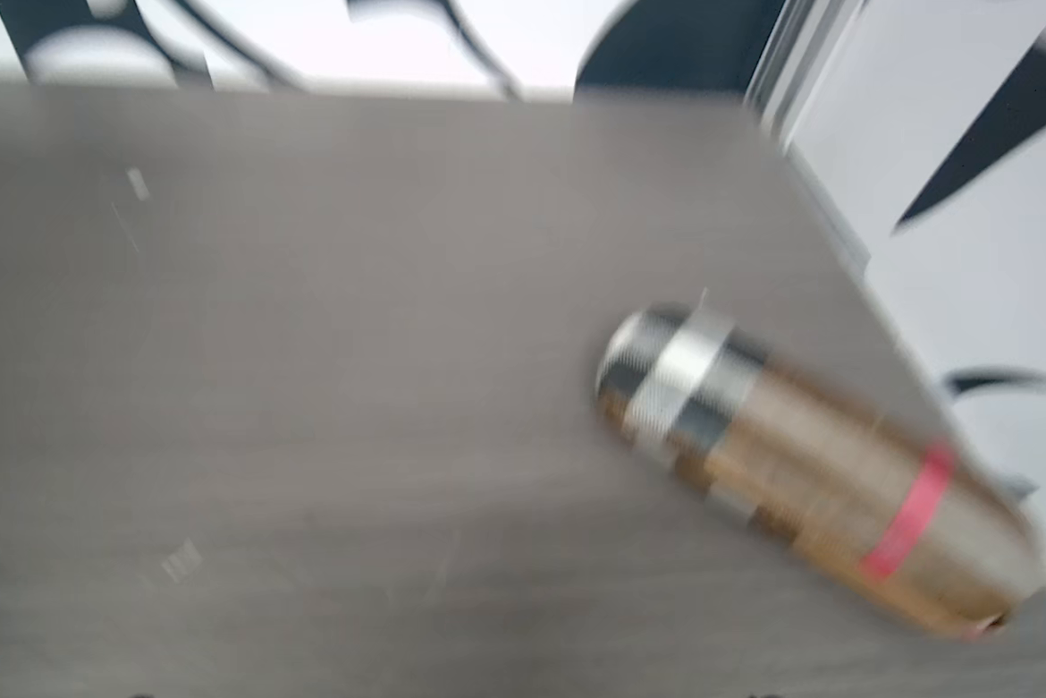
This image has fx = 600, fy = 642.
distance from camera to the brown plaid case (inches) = 8.2
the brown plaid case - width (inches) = 2.2
